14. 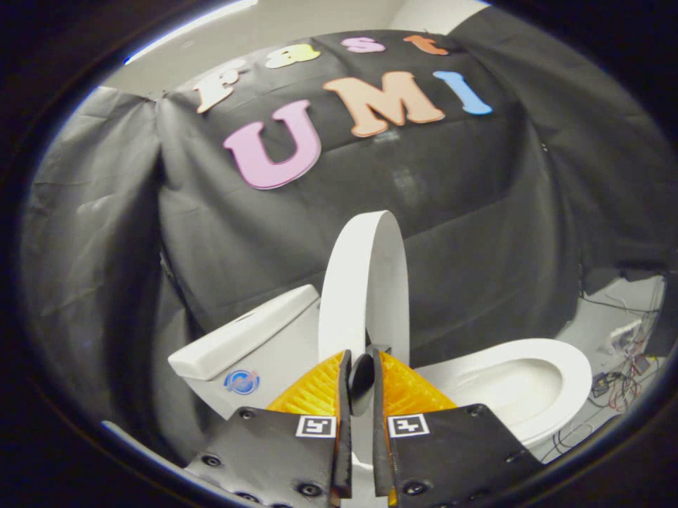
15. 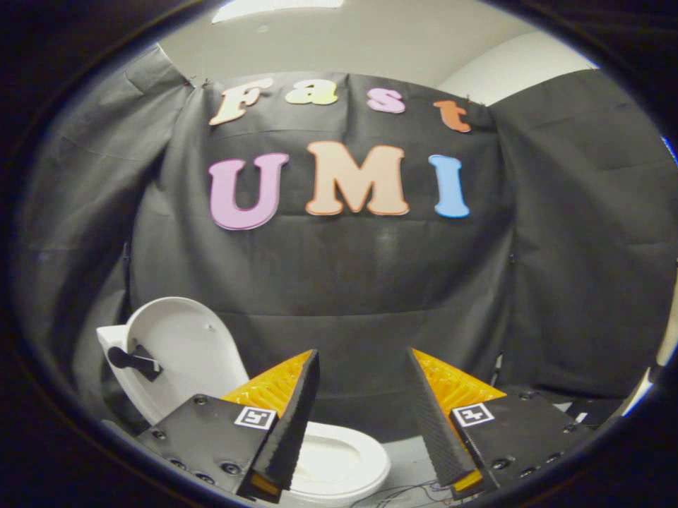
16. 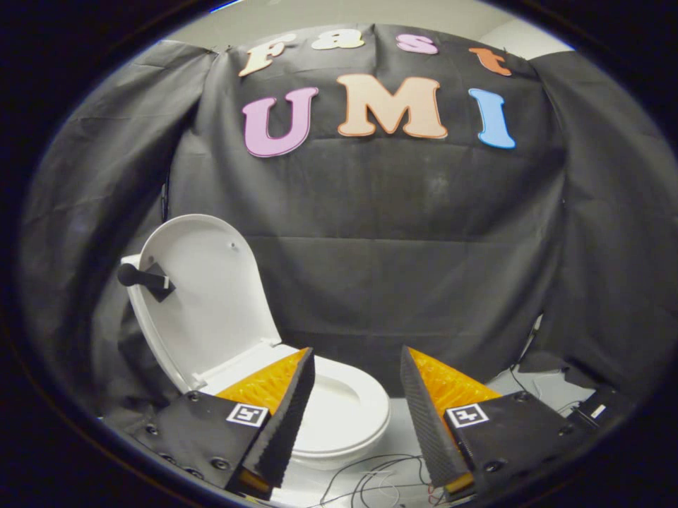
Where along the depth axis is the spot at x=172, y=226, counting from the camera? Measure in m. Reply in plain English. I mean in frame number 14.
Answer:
It's roughly 0.651 m from the lens.
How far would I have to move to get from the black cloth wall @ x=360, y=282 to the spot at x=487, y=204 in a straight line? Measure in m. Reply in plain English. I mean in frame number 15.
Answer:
0.642 m
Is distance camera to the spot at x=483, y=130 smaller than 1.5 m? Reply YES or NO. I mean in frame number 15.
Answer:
YES
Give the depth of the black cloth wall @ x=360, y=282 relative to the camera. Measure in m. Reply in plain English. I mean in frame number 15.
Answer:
Roughly 0.747 m from the viewpoint.
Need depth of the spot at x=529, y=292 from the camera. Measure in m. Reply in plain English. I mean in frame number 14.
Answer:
Depth: 0.650 m.
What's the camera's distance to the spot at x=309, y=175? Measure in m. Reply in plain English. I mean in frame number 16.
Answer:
Maybe 0.703 m.
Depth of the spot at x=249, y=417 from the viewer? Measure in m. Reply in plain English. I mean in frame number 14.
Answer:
That's 0.062 m.
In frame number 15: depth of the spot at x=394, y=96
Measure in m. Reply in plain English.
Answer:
I'd say 0.814 m.
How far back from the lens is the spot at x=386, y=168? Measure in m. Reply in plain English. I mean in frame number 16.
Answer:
Close to 0.650 m.
